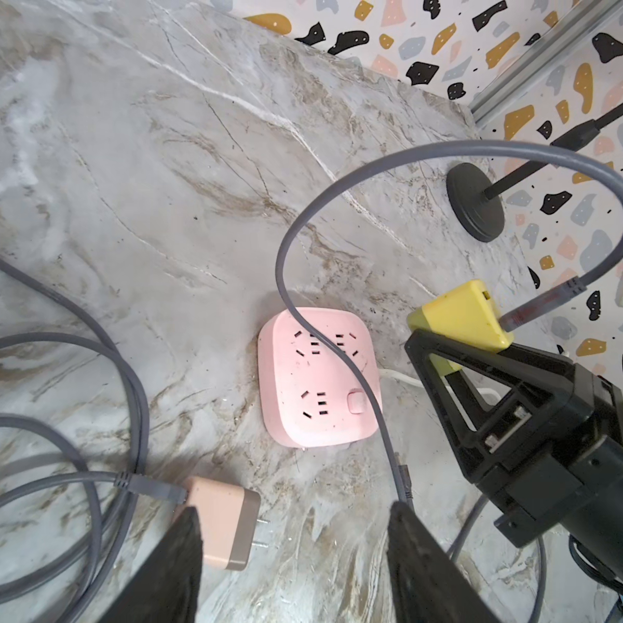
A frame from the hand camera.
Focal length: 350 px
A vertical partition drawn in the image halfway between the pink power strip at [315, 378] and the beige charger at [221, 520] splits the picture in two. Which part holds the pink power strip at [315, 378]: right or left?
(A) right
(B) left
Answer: (A)
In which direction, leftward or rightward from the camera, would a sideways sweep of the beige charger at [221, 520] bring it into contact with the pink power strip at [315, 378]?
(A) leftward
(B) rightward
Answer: (B)
